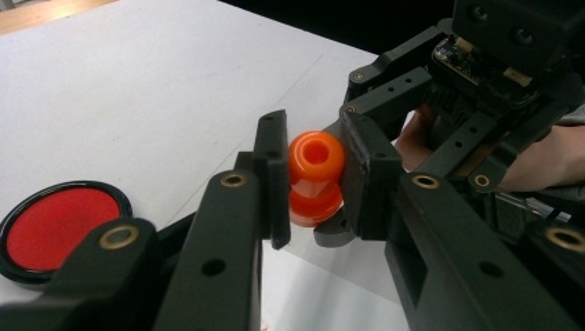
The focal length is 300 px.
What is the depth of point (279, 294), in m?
0.181
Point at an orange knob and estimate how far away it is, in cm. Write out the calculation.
Pixel: (315, 149)
Edge pixels: (316, 131), (316, 224)
Size in the image = 224 - 131 = 93 px
Actual size ~ 3.1 cm
Depth = focal length * actual size / size in the image = 300 * 3.1 / 93 = 10.0 cm
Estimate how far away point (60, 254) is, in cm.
16.4
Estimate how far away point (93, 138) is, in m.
0.241
